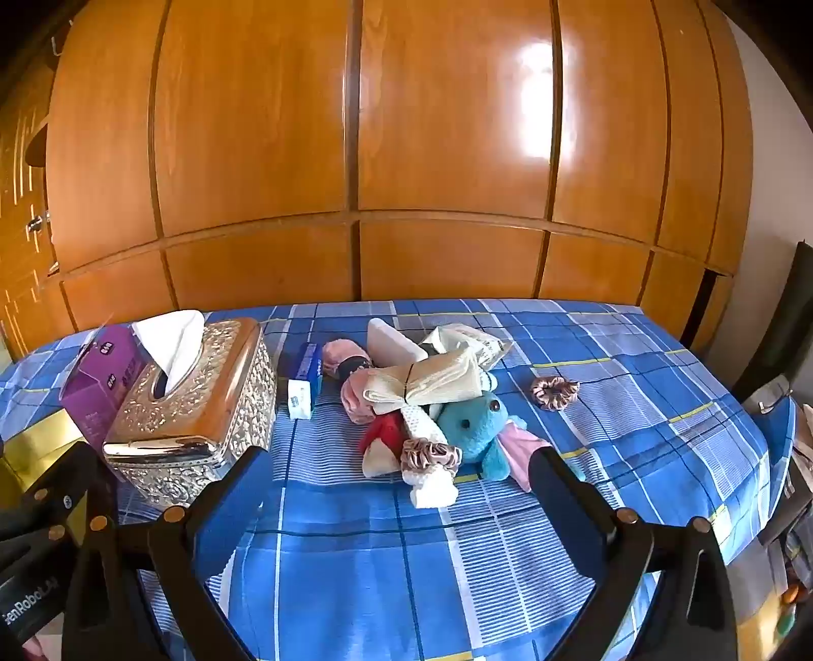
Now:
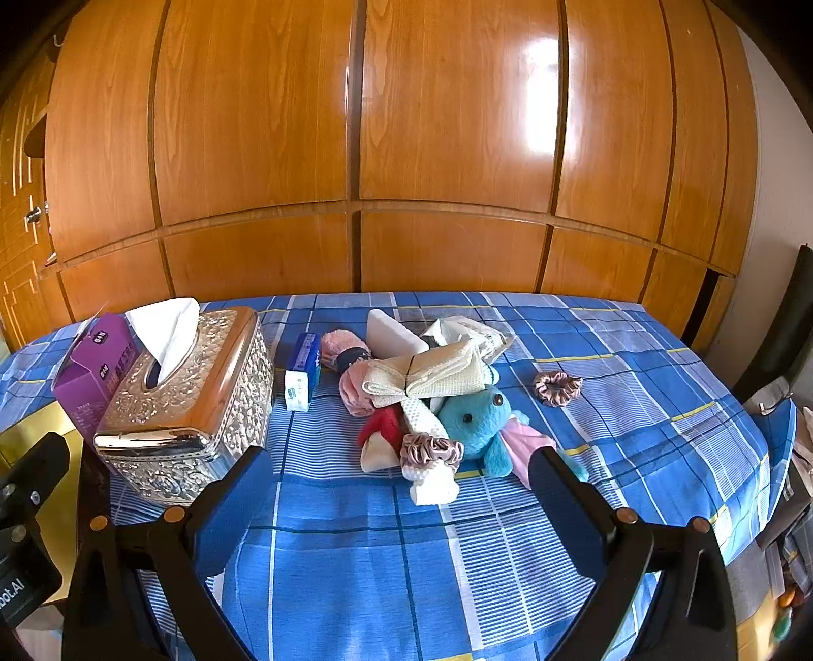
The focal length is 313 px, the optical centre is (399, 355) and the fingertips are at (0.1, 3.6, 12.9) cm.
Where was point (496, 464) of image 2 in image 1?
[494, 468]
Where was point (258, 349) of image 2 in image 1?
[261, 359]
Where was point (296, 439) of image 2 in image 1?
[299, 446]
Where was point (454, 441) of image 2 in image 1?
[452, 446]
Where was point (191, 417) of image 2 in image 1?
[199, 426]
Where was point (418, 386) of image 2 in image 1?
[417, 394]
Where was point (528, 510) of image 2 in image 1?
[526, 512]
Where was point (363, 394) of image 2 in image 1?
[364, 402]
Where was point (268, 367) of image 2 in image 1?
[271, 377]
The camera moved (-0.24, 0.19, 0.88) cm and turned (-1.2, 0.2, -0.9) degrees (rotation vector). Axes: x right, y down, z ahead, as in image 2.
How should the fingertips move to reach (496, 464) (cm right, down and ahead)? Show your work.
Match in image 1: (494, 468)
Lens distortion: small
Corrected for the turn = (494, 468) rotated by (1.2, -0.2, 0.9) degrees = (490, 462)
Parallax in x = 490 - 496 = -6 px, too small to triangulate
Estimated depth: about 24.0 cm
Right of the camera: about 8.1 cm
Down from the camera: about 9.1 cm
Offset = (right, down, depth) - fingertips = (8.1, 9.1, 24.0) - (0.1, 3.6, 12.9) = (8.0, 5.5, 11.1) cm
If I closed now, would that point be between the fingertips? no
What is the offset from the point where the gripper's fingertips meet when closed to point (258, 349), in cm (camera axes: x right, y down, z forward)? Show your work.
Match in image 1: (261, 359)
Lens distortion: small
Corrected for the turn = (261, 359) rotated by (1.2, -0.2, 0.9) degrees = (260, 350)
Parallax in x = 260 - 258 = 2 px, too small to triangulate
Estimated depth: about 27.1 cm
Right of the camera: about -13.1 cm
Down from the camera: about -0.5 cm
Offset = (right, down, depth) - fingertips = (-13.1, -0.5, 27.1) - (0.1, 3.6, 12.9) = (-13.2, -4.1, 14.2) cm
If I closed now, would that point be between the fingertips? no
